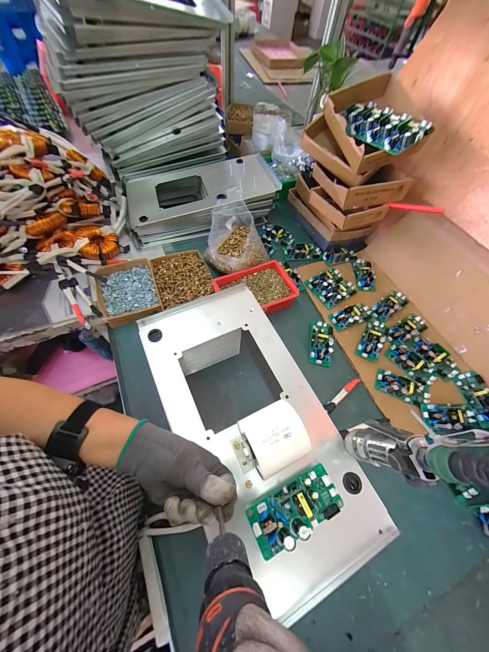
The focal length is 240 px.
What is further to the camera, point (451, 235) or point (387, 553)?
point (451, 235)

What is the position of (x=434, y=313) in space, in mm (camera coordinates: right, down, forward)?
(510, -33, 640)

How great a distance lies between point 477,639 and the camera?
378 mm

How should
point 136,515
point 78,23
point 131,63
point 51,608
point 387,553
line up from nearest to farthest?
1. point 51,608
2. point 136,515
3. point 387,553
4. point 78,23
5. point 131,63

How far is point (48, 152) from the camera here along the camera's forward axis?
673 millimetres

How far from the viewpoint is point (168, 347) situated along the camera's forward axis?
16.69 inches

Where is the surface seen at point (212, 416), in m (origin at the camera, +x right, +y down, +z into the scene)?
(-0.069, 0.194, 0.513)

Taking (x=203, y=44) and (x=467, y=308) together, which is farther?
(x=203, y=44)

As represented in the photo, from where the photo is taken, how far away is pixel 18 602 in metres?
0.163

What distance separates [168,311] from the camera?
0.453 metres

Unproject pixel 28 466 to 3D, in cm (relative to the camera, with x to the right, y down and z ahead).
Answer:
(-19.6, 12.8, 21.6)

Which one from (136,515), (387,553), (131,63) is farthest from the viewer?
(131,63)

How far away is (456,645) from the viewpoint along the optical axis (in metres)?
0.373

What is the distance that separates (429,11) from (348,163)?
3.676 feet

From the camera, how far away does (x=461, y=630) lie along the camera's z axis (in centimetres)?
38.1

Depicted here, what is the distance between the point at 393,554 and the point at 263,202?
85.2 centimetres

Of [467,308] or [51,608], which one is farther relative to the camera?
[467,308]

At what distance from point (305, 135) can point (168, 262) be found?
50.8 cm

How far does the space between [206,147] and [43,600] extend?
44.00 inches

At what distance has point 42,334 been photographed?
1.935 ft

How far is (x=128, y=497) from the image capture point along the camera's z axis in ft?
1.214

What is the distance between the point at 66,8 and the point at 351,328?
1029mm

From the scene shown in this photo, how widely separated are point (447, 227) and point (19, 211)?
110.8 centimetres
